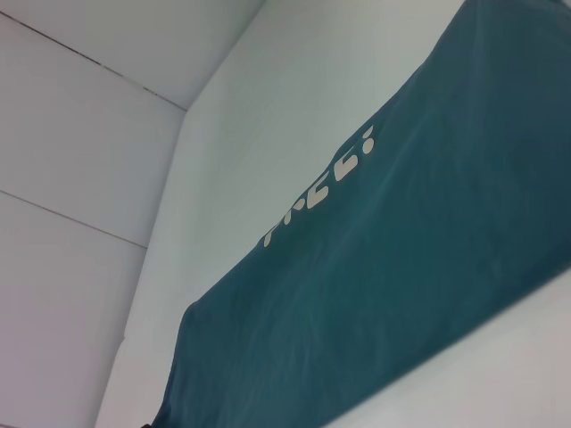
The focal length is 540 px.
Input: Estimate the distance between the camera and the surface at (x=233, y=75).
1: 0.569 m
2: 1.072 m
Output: 2
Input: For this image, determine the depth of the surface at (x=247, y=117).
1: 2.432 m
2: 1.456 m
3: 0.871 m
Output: 3
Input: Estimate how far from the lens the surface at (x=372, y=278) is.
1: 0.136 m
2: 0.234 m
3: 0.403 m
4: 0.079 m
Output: 3
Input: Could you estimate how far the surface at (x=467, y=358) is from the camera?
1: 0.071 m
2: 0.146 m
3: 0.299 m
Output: 3
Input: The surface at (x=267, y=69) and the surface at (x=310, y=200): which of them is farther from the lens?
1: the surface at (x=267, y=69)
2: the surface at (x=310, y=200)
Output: 1
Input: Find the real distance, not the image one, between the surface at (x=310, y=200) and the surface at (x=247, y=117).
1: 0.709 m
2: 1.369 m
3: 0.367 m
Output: 3
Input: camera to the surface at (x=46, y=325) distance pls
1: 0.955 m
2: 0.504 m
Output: 1
